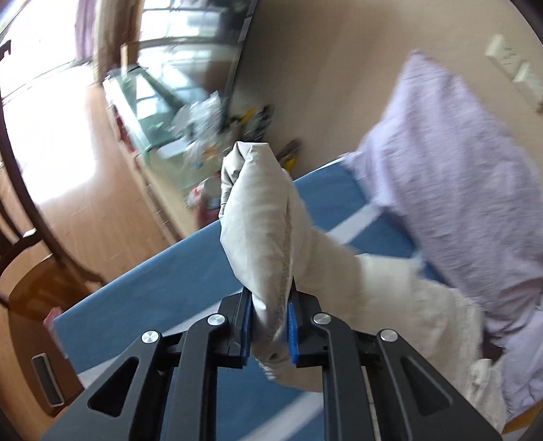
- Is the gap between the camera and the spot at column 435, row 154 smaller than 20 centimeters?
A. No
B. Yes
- A
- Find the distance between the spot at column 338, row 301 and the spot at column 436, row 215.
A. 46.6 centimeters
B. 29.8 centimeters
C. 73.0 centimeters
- B
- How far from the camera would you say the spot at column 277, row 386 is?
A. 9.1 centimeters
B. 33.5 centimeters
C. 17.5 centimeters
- C
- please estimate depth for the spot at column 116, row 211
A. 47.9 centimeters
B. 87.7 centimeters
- B
